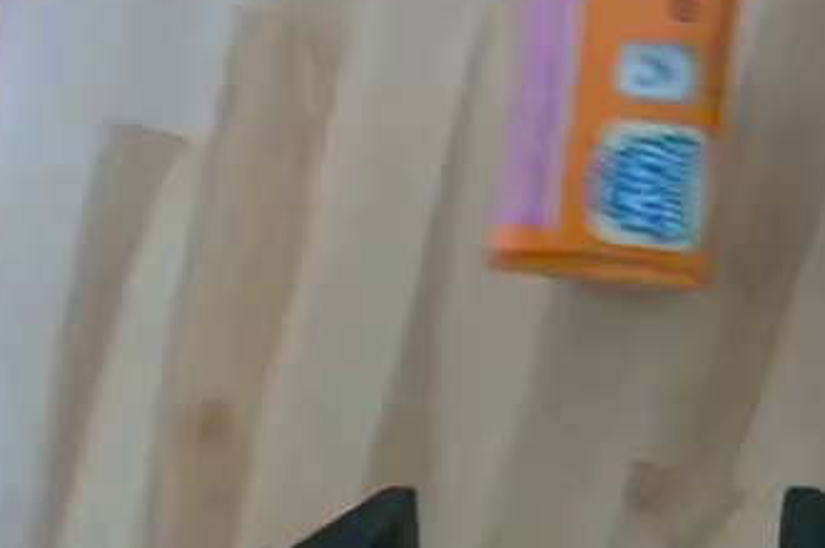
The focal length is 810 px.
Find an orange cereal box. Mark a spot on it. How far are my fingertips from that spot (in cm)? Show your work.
Where the fingertips would meet: pixel (603, 522), depth ~ 11.0 cm
Orange cereal box: pixel (624, 98), depth ~ 14.6 cm
Forward = object depth - fingertip depth = 14.6 - 11.0 = 3.6 cm
Right of the fingertips ~ 0.7 cm
Down from the fingertips ~ -7.0 cm
Total distance = sqrt(forward**2 + right**2 + down**2) = sqrt(3.6**2 + 0.7**2 + (-7.0)**2) = 7.9 cm
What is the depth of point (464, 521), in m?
0.29
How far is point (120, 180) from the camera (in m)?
0.30
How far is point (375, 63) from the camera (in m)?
0.28
